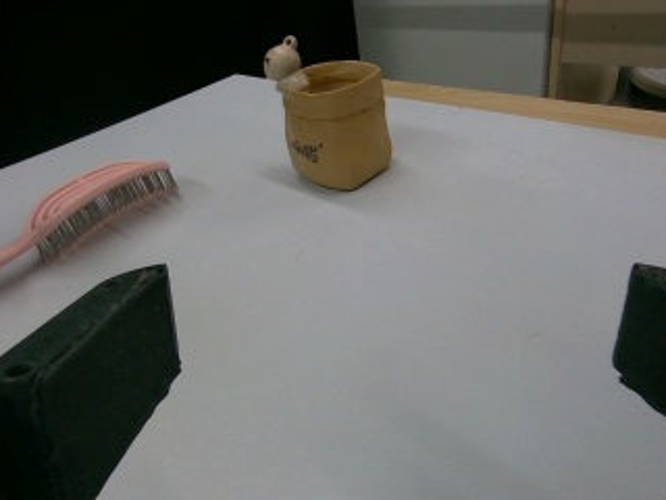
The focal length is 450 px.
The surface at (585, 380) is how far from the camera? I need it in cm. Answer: 18.2 centimetres, roughly.
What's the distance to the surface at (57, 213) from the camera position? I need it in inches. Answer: Maybe 13.4 inches.
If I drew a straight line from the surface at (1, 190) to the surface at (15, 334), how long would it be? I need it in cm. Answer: It's about 28.2 centimetres.
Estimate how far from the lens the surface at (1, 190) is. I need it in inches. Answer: Its depth is about 19.3 inches.
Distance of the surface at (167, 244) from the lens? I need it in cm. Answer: Approximately 33.5 centimetres.
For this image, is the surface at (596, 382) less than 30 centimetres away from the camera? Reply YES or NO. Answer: YES
